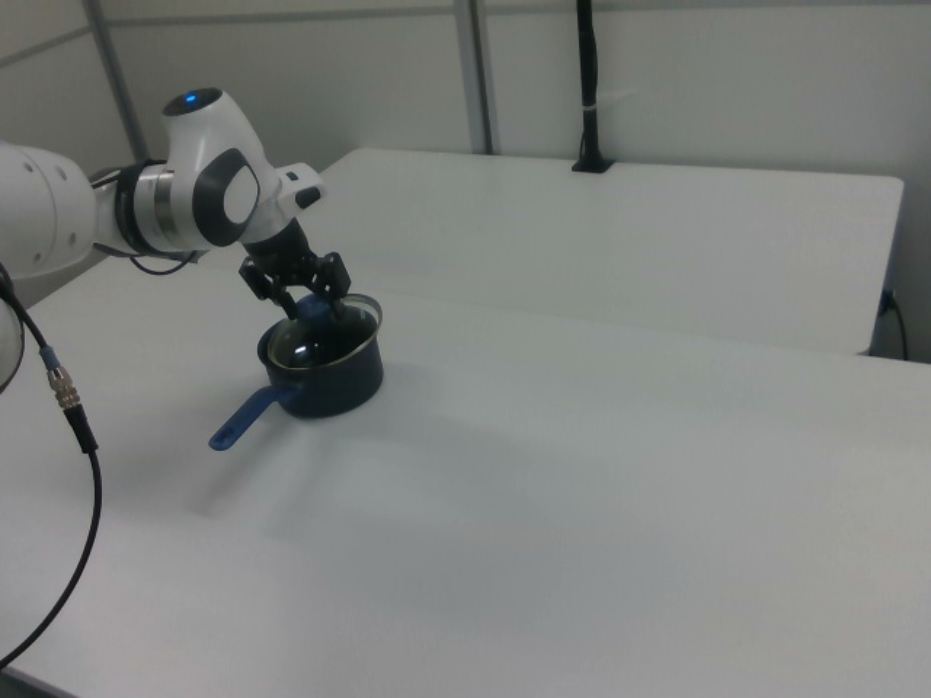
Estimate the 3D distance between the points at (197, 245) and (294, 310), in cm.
29.1
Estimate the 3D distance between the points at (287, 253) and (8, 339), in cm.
51.5
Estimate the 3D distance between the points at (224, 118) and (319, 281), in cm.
26.5
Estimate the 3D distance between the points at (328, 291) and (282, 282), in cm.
6.2
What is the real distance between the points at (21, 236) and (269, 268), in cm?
43.6
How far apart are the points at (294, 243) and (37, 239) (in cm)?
42.3
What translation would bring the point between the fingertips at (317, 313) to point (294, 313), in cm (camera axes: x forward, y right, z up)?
0.9, -3.4, 0.0
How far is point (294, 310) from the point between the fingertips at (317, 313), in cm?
3.6
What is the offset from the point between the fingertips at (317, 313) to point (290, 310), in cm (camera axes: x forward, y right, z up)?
-0.1, -3.8, 0.4
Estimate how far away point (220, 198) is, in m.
0.934
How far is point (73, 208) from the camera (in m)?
0.732
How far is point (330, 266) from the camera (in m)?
1.125
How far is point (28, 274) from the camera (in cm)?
73.3
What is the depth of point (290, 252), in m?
1.105
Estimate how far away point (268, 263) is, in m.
1.107
